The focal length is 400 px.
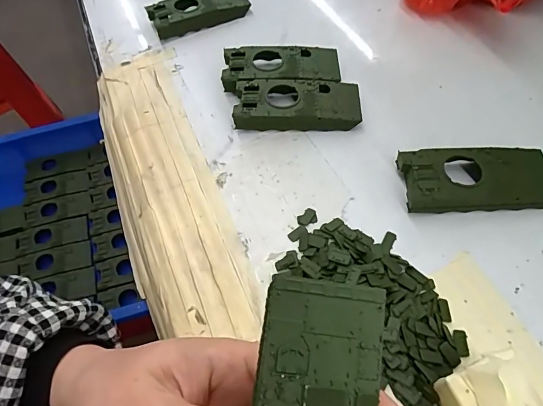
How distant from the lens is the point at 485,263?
262 millimetres

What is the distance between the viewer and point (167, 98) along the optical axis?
0.372m

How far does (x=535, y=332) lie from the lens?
9.33 inches

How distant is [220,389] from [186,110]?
0.256m

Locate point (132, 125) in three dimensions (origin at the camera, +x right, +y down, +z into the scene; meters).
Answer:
(-0.121, -0.068, 0.348)

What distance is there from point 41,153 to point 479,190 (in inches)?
27.23

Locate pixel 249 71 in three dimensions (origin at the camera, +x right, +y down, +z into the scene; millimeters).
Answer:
(-19, -117, 356)

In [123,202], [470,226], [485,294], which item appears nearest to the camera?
[485,294]

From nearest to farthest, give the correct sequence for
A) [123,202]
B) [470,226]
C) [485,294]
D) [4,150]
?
[485,294]
[470,226]
[123,202]
[4,150]

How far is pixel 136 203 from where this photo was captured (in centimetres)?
30.5

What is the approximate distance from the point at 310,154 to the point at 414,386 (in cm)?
18.1

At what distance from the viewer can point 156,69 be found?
0.397 meters

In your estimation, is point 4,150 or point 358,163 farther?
point 4,150

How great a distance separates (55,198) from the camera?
0.652m

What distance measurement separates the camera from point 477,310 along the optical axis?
0.247 metres

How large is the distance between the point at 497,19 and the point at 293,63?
0.215m

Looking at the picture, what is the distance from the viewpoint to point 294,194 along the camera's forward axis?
0.302 m

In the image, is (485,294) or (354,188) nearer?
(485,294)

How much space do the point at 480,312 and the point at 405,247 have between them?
0.191ft

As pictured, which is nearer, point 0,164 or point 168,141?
point 168,141

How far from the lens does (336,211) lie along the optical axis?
11.46 inches

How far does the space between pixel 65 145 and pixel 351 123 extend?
56.3 cm

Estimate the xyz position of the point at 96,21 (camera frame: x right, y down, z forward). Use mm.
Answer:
(-198, -207, 453)
